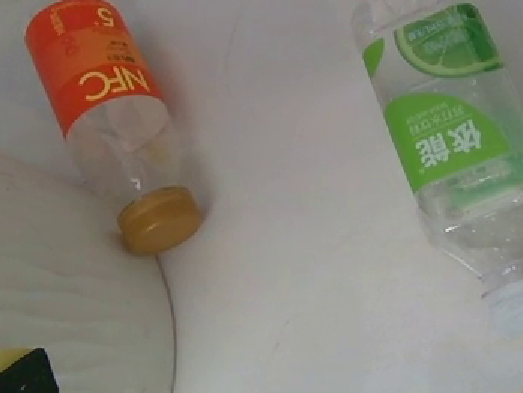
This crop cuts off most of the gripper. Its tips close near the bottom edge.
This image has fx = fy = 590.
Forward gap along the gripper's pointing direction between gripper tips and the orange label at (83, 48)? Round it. 0.25 m
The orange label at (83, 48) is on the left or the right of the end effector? Left
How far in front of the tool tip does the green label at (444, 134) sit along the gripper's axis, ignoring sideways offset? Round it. 0.15 m
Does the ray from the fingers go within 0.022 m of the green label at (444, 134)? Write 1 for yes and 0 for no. 0
